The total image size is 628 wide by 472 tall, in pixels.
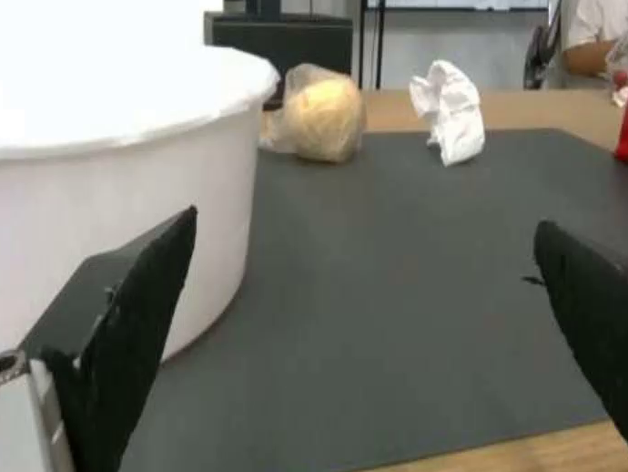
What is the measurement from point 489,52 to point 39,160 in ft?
11.008

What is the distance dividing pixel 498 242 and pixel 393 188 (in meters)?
0.105

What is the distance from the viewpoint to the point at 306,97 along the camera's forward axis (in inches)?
16.00

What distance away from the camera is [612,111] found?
0.695 meters

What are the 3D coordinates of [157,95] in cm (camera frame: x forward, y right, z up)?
(31.1, -10.9, 7.4)

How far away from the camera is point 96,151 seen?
0.141 metres

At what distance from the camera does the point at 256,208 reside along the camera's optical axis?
34.4 centimetres

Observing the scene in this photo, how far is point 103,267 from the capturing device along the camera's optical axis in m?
0.097

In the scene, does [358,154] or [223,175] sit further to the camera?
[358,154]

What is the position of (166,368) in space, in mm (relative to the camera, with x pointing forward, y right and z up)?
(202, -67, -45)

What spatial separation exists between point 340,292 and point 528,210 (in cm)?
19.2

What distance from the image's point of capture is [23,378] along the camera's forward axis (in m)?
0.073

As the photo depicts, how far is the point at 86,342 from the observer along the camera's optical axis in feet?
0.259

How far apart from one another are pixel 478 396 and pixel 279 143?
0.913ft

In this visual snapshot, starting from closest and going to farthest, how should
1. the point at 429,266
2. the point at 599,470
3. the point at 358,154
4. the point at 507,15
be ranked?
the point at 599,470 → the point at 429,266 → the point at 358,154 → the point at 507,15

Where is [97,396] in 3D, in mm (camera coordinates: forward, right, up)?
(82, -40, -22)

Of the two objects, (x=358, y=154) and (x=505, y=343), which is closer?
(x=505, y=343)

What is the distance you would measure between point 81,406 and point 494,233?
0.296 m

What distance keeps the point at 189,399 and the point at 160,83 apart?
0.615 feet

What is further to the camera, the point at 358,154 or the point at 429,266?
the point at 358,154

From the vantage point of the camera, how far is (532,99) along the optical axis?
0.756 metres

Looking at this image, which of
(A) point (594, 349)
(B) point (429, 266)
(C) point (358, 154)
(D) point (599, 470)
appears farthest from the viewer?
(C) point (358, 154)

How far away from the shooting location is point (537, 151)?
1.593 ft
